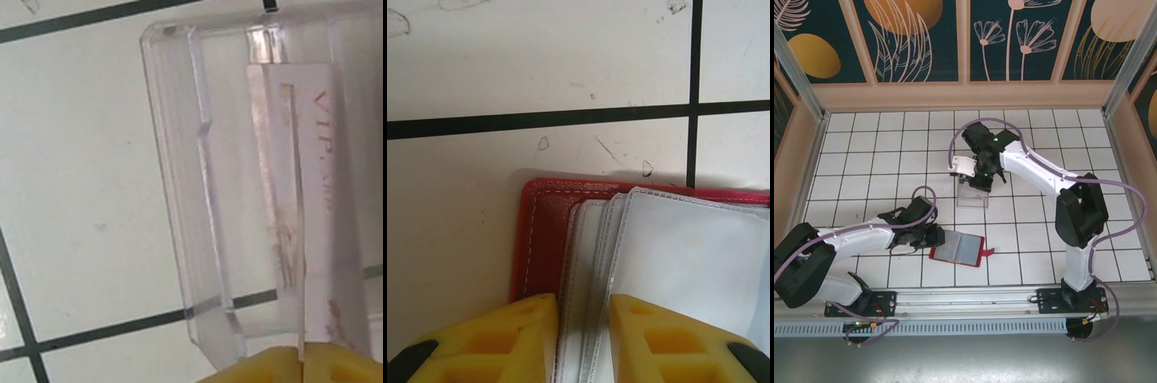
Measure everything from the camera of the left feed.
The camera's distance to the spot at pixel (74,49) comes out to 19.2 cm.
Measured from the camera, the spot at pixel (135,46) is 19.1 cm away.
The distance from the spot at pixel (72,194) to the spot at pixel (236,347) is 7.4 cm.
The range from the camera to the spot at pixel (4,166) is 20.2 cm.
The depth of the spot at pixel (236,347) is 21.1 cm.
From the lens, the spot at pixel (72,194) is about 20.3 cm away.
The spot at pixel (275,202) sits 19.6 cm from the camera.
